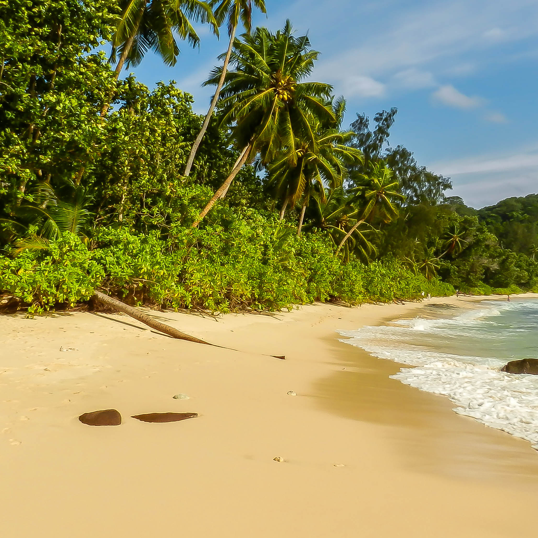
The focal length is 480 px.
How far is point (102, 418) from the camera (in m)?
4.21
